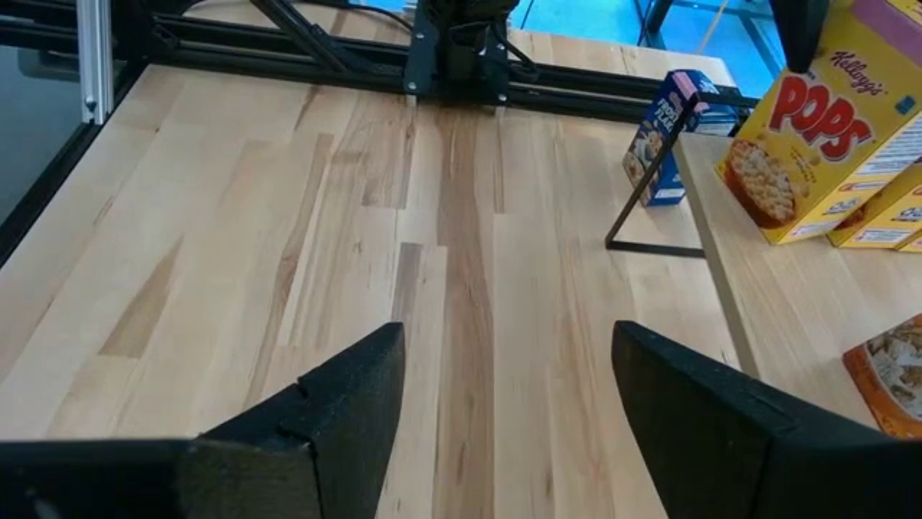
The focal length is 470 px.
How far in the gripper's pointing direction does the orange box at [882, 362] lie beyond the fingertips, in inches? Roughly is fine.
The gripper's remaining advance to be level with the orange box at [882, 362] is 4 inches.

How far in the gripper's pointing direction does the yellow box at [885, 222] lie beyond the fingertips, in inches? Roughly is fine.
The gripper's remaining advance to be level with the yellow box at [885, 222] is 7 inches.

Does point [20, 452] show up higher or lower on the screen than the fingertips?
Point [20, 452] is lower in the image.

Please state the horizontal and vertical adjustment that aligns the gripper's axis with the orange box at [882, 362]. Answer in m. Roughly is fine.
The sideways and vertical offset from the gripper's axis to the orange box at [882, 362] is 0.20 meters to the right and 0.08 meters down.

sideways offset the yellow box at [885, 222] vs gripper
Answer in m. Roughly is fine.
The lateral move that lines the hand up with the yellow box at [885, 222] is 0.24 meters to the right.

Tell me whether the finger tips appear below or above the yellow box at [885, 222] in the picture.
The finger tips appear below the yellow box at [885, 222] in the picture.

